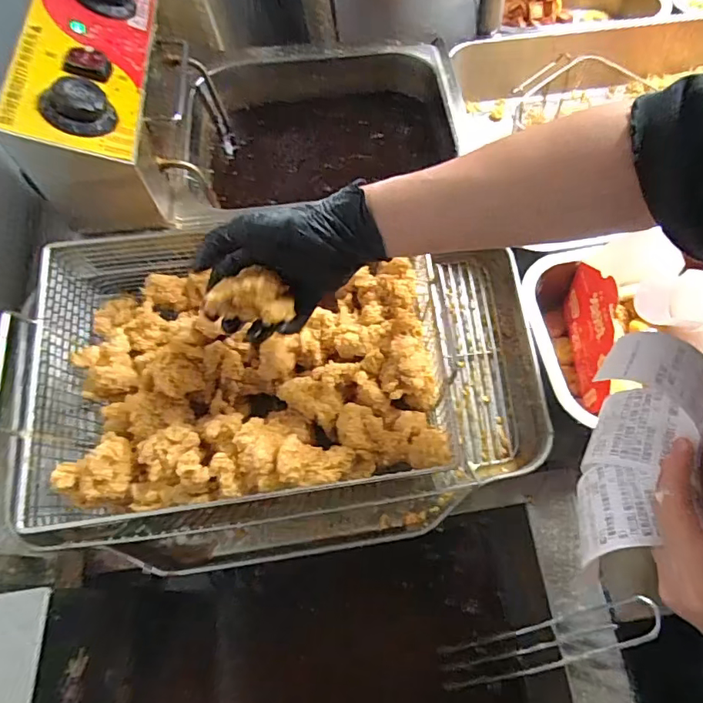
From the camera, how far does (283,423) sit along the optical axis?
0.495 meters

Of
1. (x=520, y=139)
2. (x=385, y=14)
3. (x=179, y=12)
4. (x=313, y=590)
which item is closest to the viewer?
(x=520, y=139)

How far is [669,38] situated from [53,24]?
0.825m

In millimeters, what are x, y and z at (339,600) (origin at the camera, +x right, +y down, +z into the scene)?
(-8, 274, 585)

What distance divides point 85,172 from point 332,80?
33.6 centimetres

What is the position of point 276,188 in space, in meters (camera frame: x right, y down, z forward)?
(-0.088, -0.206, 0.651)

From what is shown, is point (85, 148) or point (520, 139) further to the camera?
point (85, 148)

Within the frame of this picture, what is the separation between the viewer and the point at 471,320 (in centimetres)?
57.3

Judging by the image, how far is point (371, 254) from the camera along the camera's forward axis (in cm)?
40.7

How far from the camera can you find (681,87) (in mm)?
269

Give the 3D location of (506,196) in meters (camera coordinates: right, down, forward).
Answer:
(0.108, -0.106, 0.334)

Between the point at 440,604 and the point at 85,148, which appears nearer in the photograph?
the point at 85,148

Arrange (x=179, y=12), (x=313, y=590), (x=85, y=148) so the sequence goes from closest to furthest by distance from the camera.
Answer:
1. (x=85, y=148)
2. (x=313, y=590)
3. (x=179, y=12)

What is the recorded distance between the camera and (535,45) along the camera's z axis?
2.300ft

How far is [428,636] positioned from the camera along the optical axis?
0.554 m

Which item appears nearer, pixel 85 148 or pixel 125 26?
pixel 85 148

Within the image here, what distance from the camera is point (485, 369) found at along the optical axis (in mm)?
554

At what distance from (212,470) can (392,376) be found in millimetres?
179

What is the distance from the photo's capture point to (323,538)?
0.536 metres

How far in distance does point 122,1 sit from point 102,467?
1.529 feet

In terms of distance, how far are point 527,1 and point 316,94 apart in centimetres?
46.4

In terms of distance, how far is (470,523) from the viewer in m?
0.595

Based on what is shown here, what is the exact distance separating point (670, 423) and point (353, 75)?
1.943 feet
